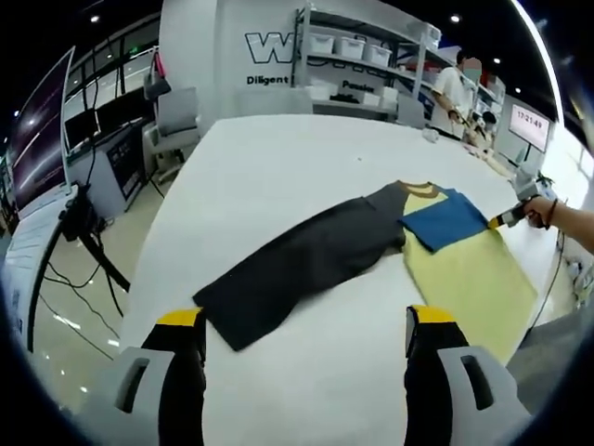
the white table @ (278, 167) depth estimate (cm) ... 44.7
the spot at pixel (227, 184) camera distance (cm) ... 38.5
camera range to the spot at pixel (346, 114) (cm) ... 245.6
the spot at pixel (384, 115) vs the spot at pixel (310, 357) nearer ... spot at pixel (310, 357)
the spot at pixel (405, 150) camera distance (cm) ... 64.7
